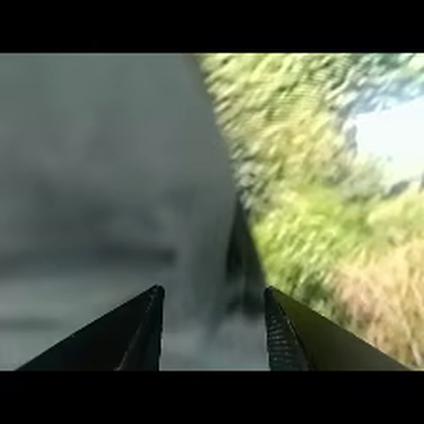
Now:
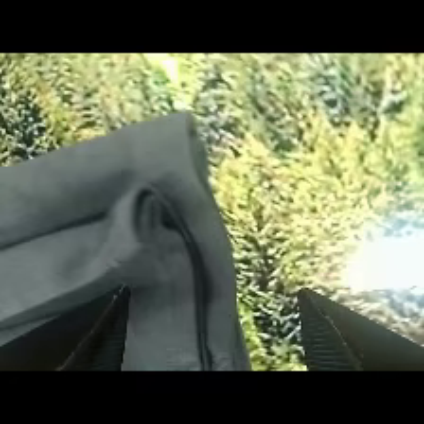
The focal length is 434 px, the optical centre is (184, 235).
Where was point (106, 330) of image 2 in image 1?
on the gripper
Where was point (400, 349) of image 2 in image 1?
on the gripper
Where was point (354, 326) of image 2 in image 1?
on the gripper
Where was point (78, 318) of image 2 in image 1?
on the gripper
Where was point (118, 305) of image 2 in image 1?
on the gripper
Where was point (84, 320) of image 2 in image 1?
on the gripper
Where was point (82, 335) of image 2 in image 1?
on the gripper
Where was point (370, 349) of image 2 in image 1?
on the gripper
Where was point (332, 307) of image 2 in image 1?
on the gripper
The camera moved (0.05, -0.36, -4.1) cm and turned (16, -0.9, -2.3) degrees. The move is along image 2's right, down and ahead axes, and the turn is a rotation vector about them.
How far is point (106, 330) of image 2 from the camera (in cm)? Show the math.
Same point in image 1: it moves with the camera, so can't triangulate
Estimated depth ≈ 14.3 cm
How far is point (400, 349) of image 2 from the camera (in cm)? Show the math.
Same point in image 1: it moves with the camera, so can't triangulate
Estimated depth ≈ 11.3 cm
